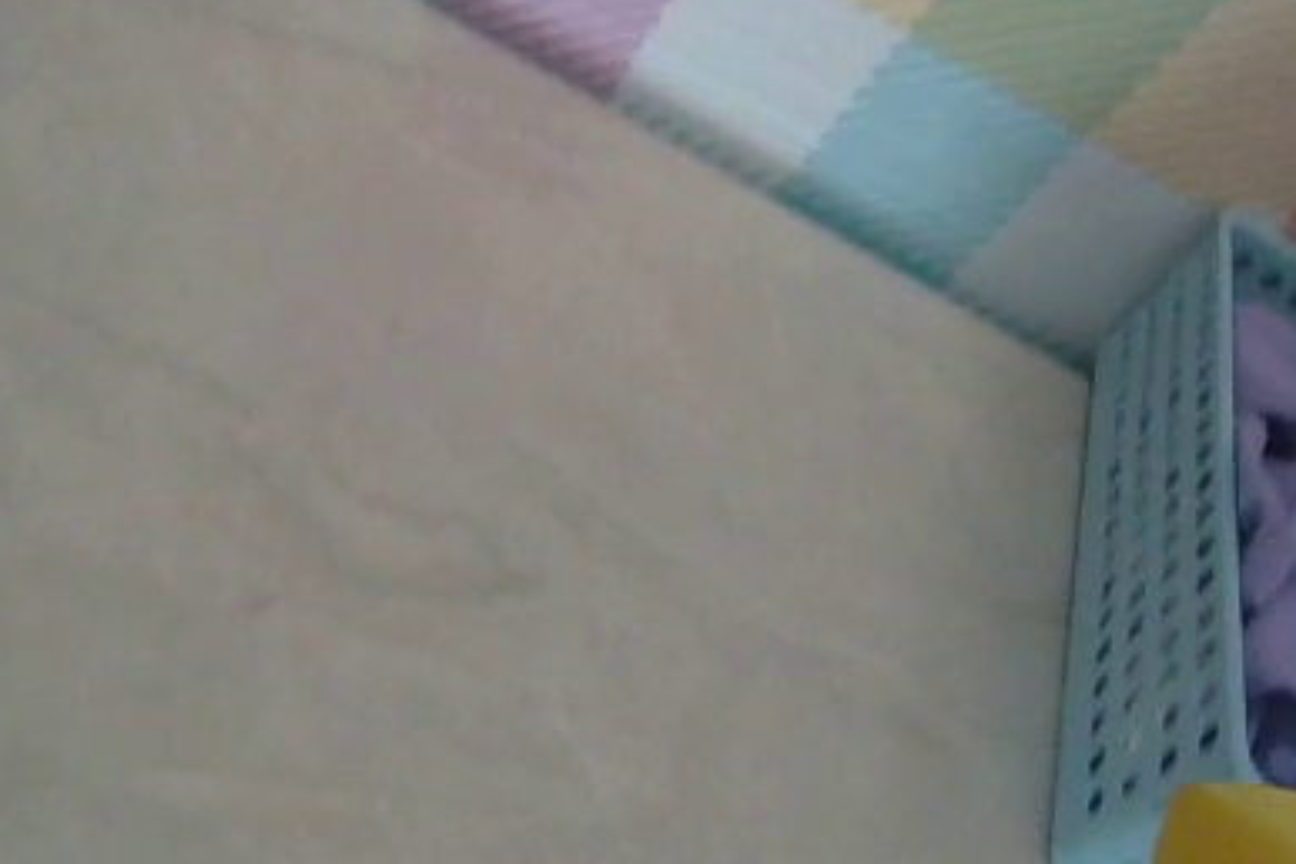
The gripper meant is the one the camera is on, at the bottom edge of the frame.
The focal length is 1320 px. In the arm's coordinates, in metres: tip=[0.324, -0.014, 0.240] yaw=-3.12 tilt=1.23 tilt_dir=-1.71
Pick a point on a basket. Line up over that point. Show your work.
Basket: at (1153, 560)
Spot straight below the gripper: below the image
Offset right in the image ≈ 0.320 m
Offset up in the image ≈ 0.207 m
Image right, in the arm's axes = (cos(yaw), sin(yaw)) = (cos(-3.12), sin(-3.12)) = (-1.000, -0.022)
Image up, in the arm's axes = (-sin(yaw), cos(yaw)) = (0.022, -1.000)
Move = offset right * image right + offset up * image up = 0.320 * (-1.000, -0.022) + 0.207 * (0.022, -1.000) = (-0.315, -0.214) m
Goal = tip + move = (0.324, -0.014) + (-0.315, -0.214) = (0.009, -0.228) m
Length of the move = sqrt((-0.315)^2 + (-0.214)^2) = 0.381 m
Lined up to begin with (within 0.02 m)? 0.381 >= 0.02, so no
